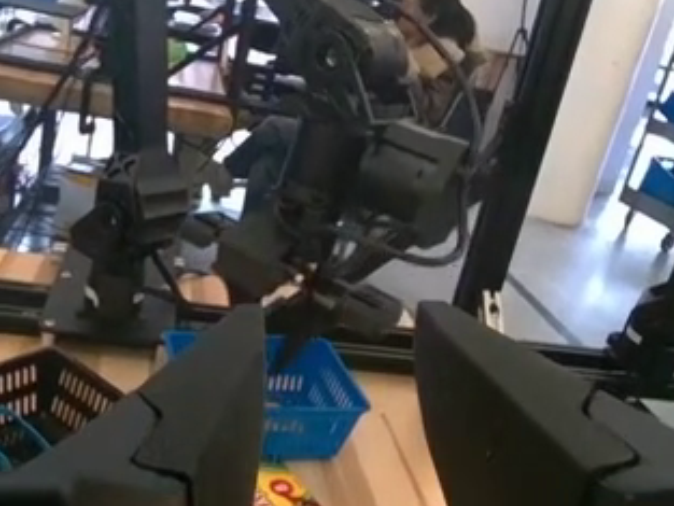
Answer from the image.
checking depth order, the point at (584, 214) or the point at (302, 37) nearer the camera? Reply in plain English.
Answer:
Of the point at (584, 214) and the point at (302, 37), the camera is closer to the point at (302, 37).
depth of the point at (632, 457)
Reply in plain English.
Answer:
The camera's distance to the point at (632, 457) comes out to 6 cm.
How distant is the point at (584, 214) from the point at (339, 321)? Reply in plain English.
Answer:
The distance from the point at (339, 321) to the point at (584, 214) is 408 cm.
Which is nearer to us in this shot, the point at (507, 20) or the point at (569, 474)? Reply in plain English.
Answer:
In the comparison between the point at (507, 20) and the point at (569, 474), the closer to the camera is the point at (569, 474).
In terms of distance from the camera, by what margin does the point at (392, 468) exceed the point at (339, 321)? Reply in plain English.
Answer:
Taking the point at (339, 321) as the reference, the point at (392, 468) is farther away by 8 cm.
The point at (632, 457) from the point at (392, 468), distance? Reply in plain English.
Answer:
Between the point at (632, 457) and the point at (392, 468), the distance is 55 cm.
